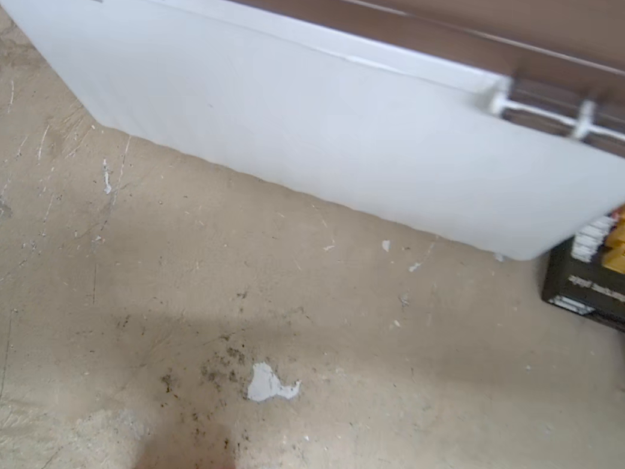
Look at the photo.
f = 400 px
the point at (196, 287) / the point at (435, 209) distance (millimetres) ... 150
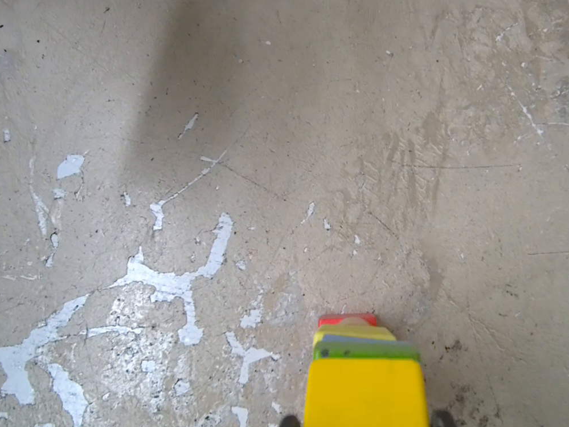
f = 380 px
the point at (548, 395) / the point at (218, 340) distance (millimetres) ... 191
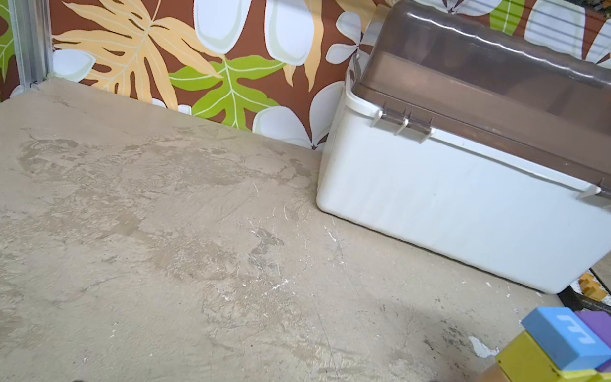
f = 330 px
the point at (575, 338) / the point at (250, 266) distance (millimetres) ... 225
